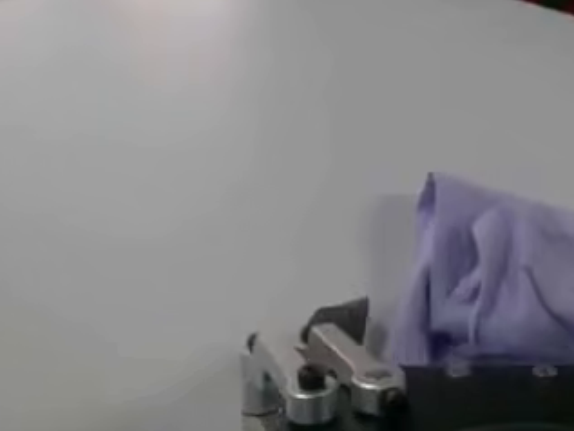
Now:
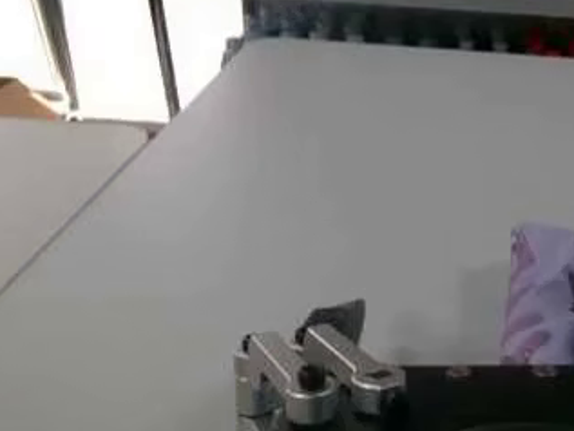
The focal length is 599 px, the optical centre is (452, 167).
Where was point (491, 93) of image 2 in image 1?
[407, 5]
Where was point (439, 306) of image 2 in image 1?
[248, 129]
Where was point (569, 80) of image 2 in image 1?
[486, 12]
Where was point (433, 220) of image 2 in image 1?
[286, 76]
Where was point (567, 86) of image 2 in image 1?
[481, 15]
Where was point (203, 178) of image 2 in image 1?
[114, 5]
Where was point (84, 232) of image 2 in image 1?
out of view
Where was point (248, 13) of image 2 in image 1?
out of view
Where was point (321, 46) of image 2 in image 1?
out of view
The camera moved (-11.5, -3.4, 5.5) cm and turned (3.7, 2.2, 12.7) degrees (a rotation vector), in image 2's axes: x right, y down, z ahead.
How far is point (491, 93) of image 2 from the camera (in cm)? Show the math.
Same point in image 1: (407, 5)
Lens distortion: small
Without the rotation = (407, 5) rotated by (-3.7, -2.2, -12.7) degrees = (355, 61)
Parallax in x = 355 - 491 = -136 px
Pixels from centre = 355 - 452 = -97 px
Depth = (focal length * move right - pixels from centre * move ahead) / parallax = (599 * (-11.5) - (-97) * 5.5) / (-136) = (-6888.5 - (-533.5)) / (-136) = -6355 / (-136) = 46.7 cm
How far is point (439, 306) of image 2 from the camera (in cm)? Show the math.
Same point in image 1: (248, 129)
Lens distortion: small
Without the rotation = (248, 129) rotated by (-3.7, -2.2, -12.7) degrees = (223, 216)
Parallax in x = 223 - 439 = -216 px
Pixels from centre = 223 - 452 = -229 px
Depth = (focal length * move right - pixels from centre * move ahead) / parallax = (599 * (-11.5) - (-229) * 5.5) / (-216) = (-6888.5 - (-1259.5)) / (-216) = -5629 / (-216) = 26.1 cm
